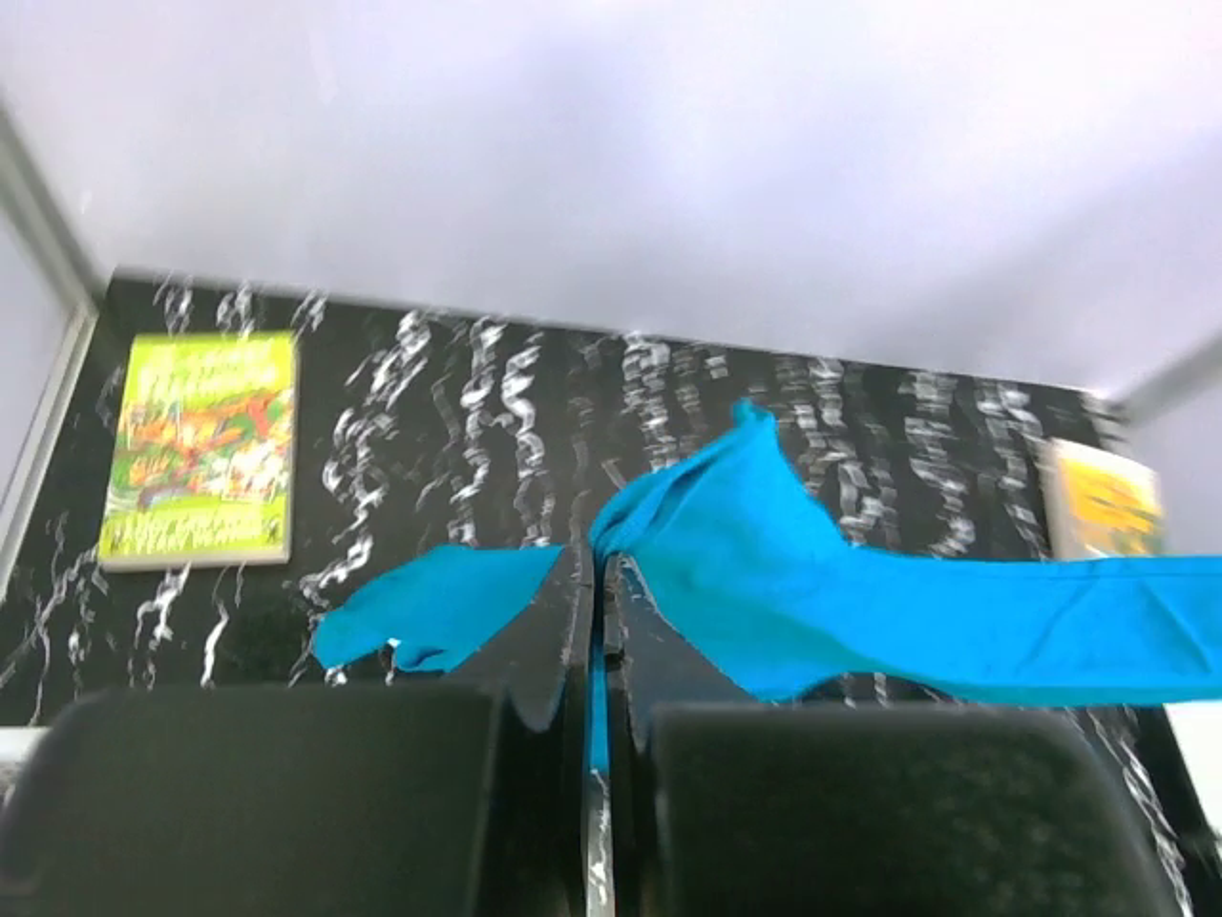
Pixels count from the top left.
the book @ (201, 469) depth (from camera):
592 mm
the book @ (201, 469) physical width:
134 mm
